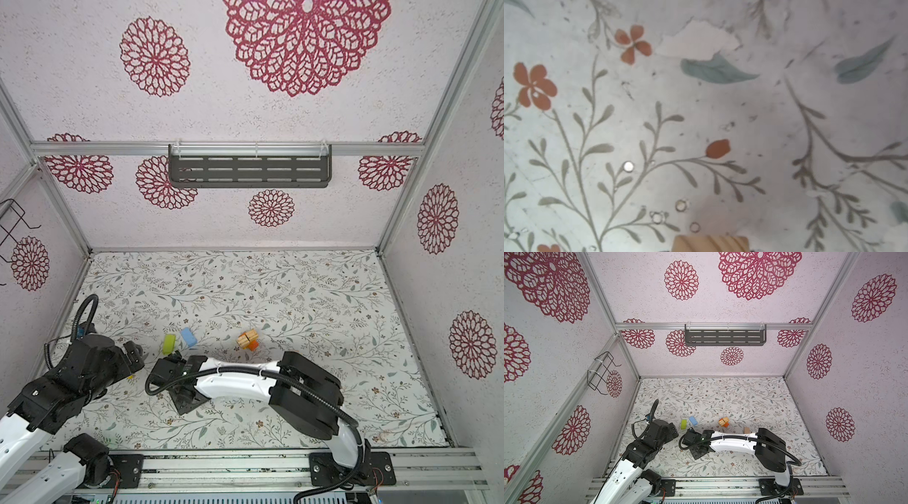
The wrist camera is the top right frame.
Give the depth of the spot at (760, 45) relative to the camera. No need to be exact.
10 centimeters
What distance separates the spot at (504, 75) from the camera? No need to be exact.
11 centimeters
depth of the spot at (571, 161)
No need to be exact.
11 centimeters
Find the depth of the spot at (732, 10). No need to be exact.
10 centimeters
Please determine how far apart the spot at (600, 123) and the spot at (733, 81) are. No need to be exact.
6 centimeters
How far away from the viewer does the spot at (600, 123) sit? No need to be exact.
11 centimeters
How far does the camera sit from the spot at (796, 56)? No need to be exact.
10 centimeters
